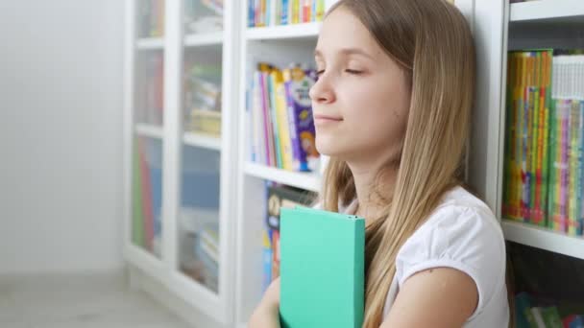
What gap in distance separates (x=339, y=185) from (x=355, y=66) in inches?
11.0

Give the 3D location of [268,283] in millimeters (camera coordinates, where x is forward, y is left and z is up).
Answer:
(1810, 60, -305)

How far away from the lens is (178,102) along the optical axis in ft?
7.07

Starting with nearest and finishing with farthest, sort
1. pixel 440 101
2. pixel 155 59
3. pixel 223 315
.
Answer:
pixel 440 101, pixel 223 315, pixel 155 59

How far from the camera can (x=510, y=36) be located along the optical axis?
3.37 feet

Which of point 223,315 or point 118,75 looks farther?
point 118,75

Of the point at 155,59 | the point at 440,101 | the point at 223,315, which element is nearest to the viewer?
the point at 440,101

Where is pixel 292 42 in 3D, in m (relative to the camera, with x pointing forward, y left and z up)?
(1.79, 0.00, 0.31)

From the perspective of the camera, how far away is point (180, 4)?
2.13 metres

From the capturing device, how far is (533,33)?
1010 millimetres

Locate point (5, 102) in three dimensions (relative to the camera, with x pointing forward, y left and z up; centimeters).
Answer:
(260, 105, 23)

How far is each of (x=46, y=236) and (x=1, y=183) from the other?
265mm

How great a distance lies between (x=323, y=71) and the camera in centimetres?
111

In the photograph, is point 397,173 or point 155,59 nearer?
point 397,173

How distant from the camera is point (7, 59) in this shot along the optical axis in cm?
259

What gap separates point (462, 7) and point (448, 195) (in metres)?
0.31

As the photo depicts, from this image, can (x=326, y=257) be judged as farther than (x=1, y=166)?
No

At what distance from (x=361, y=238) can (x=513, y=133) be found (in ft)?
0.93

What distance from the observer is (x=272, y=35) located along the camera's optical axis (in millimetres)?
1655

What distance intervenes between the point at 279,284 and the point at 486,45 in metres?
0.52

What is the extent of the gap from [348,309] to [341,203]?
0.29 metres

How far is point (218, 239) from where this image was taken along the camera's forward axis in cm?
201

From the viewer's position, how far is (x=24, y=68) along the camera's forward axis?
103 inches
